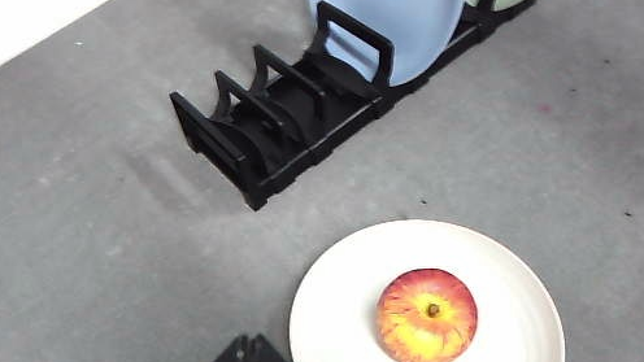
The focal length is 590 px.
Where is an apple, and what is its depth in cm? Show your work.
Location: (426, 309)
Opposite edges: (377, 319), (477, 319)
Apparent size = 477 - 377 = 100 px
Physical size ≈ 7.2 cm
Depth = focal length * physical size / apparent size = 590 * 7.2 / 100 = 42.5 cm
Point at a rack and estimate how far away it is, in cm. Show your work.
Location: (322, 88)
Opposite edges: (317, 8), (391, 108)
Apparent size = sqrt((391 - 317)^2 + (108 - 8)^2) = 124 px
Physical size ≈ 13.2 cm
Depth = focal length * physical size / apparent size = 590 * 13.2 / 124 = 62.8 cm
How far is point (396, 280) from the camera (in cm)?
46.9
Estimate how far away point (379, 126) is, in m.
0.608
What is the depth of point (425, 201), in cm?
55.0
